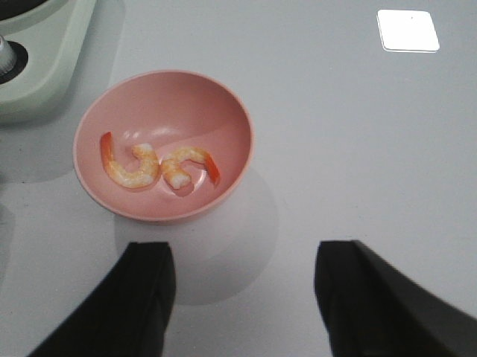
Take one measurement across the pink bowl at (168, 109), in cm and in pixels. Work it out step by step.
Real size ≈ 13.2 cm
Opposite edges: (75, 137), (251, 154)
Apparent size = √((251 - 75)² + (154 - 137)²) = 177 px
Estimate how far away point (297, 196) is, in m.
0.321
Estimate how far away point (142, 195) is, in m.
0.310
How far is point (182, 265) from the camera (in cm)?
29.2
